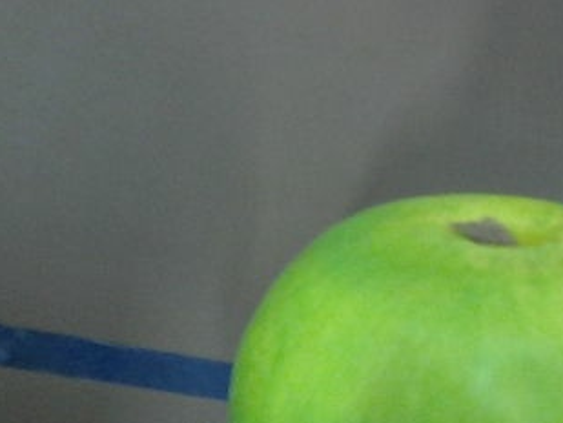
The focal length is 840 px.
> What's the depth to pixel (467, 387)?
It's 0.127 metres away.
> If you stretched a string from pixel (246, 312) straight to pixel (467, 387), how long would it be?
Somewhere around 0.095 metres.
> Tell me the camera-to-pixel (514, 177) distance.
Pixel (514, 177) sits about 0.216 metres away.
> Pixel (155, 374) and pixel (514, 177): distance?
approx 0.103 metres
